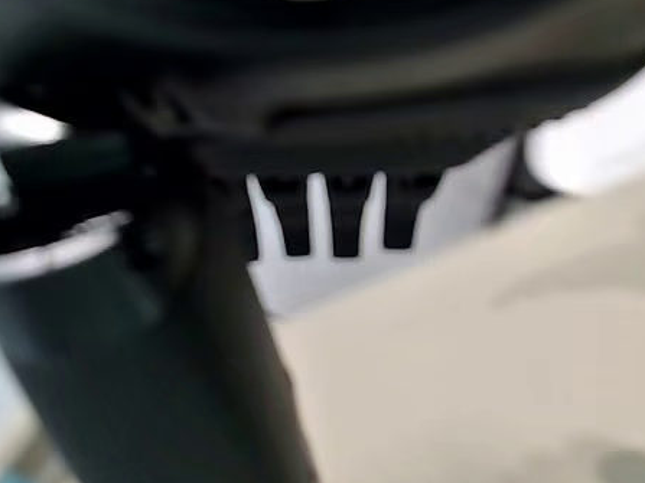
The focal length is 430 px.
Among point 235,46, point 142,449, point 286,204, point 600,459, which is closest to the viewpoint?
point 235,46

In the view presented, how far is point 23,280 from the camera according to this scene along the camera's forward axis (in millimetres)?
58

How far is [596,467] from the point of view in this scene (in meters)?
0.194

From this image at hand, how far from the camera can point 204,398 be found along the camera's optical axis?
0.072 meters

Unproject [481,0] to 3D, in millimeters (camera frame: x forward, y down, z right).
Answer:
(44, -24, 16)

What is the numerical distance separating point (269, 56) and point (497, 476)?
0.266 meters

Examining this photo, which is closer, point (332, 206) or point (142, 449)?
point (142, 449)

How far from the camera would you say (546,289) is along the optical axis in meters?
0.263

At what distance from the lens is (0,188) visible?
0.063 m

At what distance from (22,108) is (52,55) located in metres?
0.011

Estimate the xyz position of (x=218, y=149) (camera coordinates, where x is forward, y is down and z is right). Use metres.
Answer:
(0.066, -0.014, -0.015)

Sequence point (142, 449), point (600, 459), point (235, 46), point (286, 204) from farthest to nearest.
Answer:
point (600, 459)
point (286, 204)
point (142, 449)
point (235, 46)

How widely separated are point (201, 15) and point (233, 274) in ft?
0.132

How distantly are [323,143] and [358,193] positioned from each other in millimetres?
53

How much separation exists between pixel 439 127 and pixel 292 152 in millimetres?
22

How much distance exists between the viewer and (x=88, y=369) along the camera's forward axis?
6.5cm

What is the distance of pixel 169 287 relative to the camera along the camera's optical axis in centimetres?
6.3

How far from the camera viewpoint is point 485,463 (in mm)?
248

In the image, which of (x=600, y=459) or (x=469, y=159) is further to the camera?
(x=600, y=459)

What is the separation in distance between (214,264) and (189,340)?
0.012 meters

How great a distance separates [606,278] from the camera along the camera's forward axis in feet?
0.757

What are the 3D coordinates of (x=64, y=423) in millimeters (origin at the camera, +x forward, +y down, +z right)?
(70, 29, -41)

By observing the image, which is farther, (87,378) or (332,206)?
(332,206)
